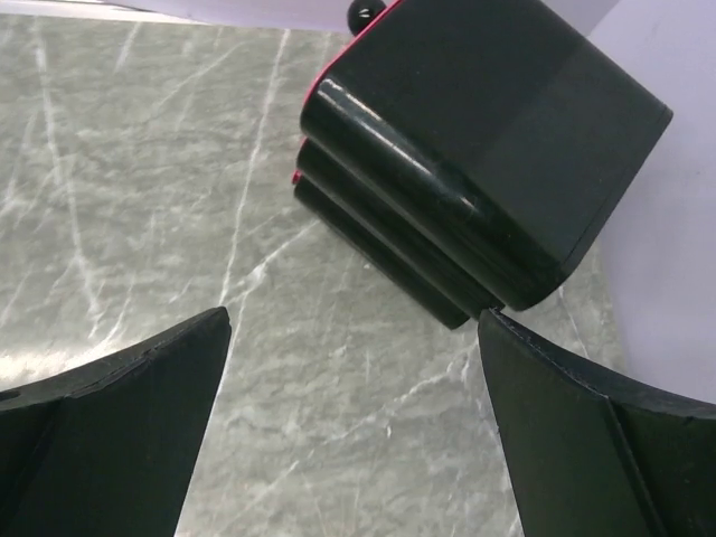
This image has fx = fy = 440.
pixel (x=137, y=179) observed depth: 41 cm
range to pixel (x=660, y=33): 43 cm
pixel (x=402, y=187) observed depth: 27 cm
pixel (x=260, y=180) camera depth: 43 cm
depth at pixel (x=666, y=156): 43 cm
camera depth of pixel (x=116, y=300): 38 cm
